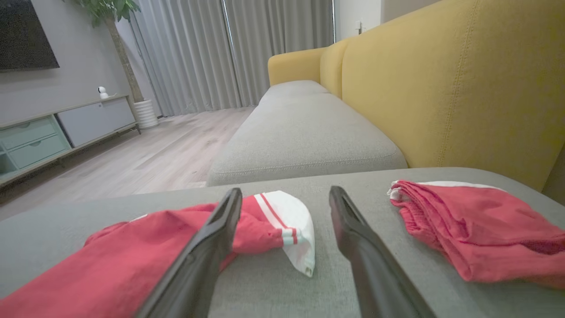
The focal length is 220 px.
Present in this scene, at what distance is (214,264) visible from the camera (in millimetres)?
76

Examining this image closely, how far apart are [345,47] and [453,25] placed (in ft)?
3.572

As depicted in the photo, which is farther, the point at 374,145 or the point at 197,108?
the point at 197,108

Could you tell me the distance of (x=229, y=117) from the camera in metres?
2.923

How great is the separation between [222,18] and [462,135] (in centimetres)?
361.5

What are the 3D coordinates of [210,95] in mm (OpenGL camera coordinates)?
(-1190, 1344, -3548)

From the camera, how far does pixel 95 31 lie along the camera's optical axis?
2.516 metres

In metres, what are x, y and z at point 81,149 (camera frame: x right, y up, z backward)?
(-2.219, 0.309, -2.311)

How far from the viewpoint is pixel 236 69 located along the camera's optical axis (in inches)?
132.40

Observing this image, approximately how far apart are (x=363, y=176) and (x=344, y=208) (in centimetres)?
32.1

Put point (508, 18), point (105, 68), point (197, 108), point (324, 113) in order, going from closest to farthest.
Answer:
point (508, 18) → point (324, 113) → point (105, 68) → point (197, 108)

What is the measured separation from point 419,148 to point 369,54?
1.699 feet

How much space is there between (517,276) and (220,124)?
2716 mm

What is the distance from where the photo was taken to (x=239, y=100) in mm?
3591

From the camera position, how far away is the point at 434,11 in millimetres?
476

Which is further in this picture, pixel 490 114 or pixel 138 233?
pixel 490 114

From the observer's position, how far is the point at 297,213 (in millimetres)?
250

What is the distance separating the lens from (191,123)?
2.876 m

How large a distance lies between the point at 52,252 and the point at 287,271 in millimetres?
341

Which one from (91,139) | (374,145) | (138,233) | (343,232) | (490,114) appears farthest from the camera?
(91,139)

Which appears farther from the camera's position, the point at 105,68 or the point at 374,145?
the point at 105,68

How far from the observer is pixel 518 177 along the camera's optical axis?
0.478 m

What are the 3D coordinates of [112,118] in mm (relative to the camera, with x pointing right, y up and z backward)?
(-1860, 637, -2310)
